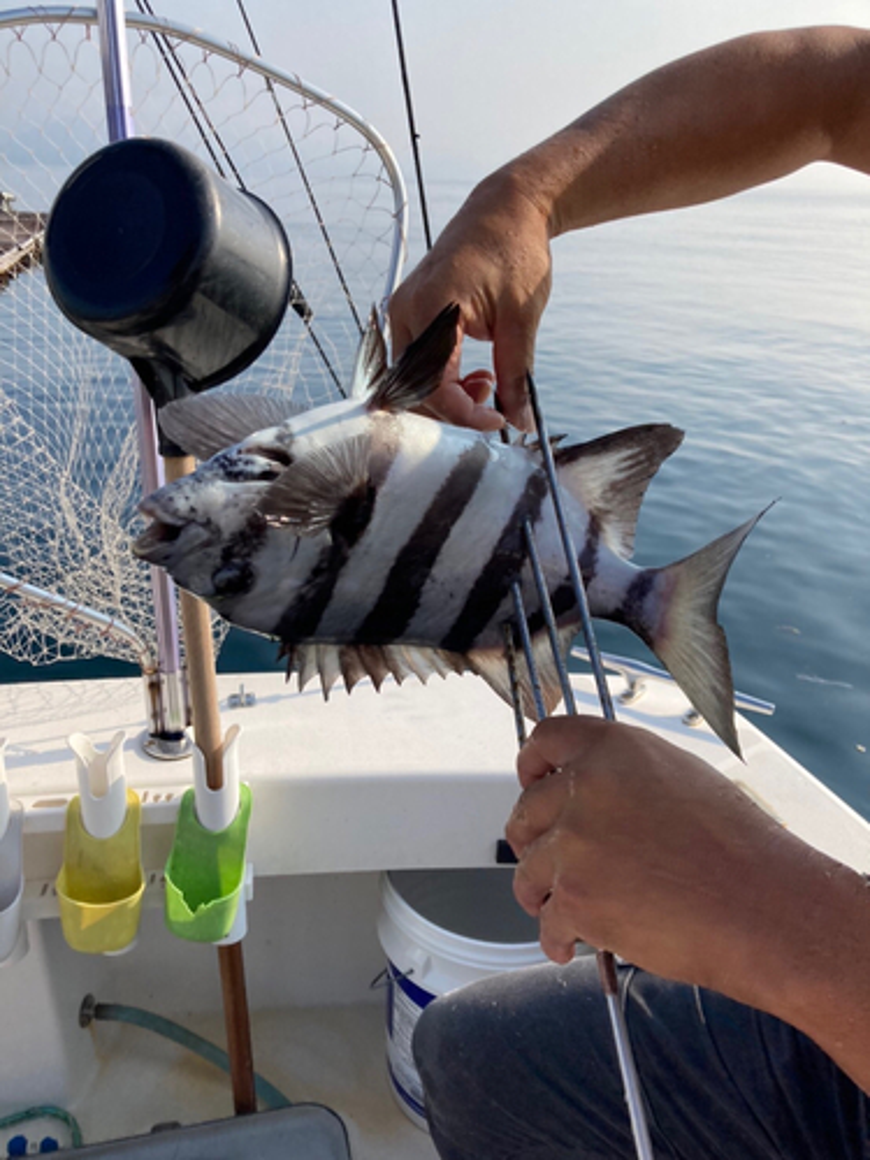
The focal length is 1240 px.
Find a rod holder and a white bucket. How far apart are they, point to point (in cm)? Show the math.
Rod holder: at (212, 854), depth ≈ 142.5 cm
White bucket: at (444, 952), depth ≈ 154.1 cm
Offset in the image plane ≈ 30.6 cm
Depth offset = 154.1 − 142.5 = 11.6 cm
Straight-line distance = √(offset in the image plane² + depth offset²) = √(30.6² + 11.6²) = 32.7 cm
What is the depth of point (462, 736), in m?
1.642
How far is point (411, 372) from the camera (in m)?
0.875
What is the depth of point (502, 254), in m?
1.022
